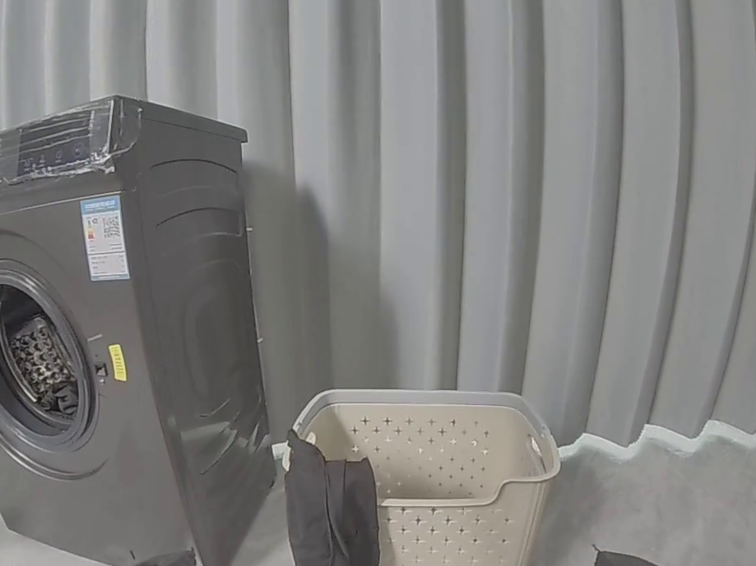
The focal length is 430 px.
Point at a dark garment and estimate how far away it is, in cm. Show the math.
Pixel: (332, 502)
Endpoints: (287, 524), (378, 520)
Span in pixels = sqrt((378 - 287)^2 + (524 - 520)^2) = 91 px
True span: about 11.5 cm
Distance from the camera = focal length * true span / span in pixels = 430 * 11.5 / 91 = 54.3 cm
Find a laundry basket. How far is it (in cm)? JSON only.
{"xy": [464, 462], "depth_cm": 78.9}
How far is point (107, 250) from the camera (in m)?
0.505
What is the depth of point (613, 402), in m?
1.115
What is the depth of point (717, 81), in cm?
78.3
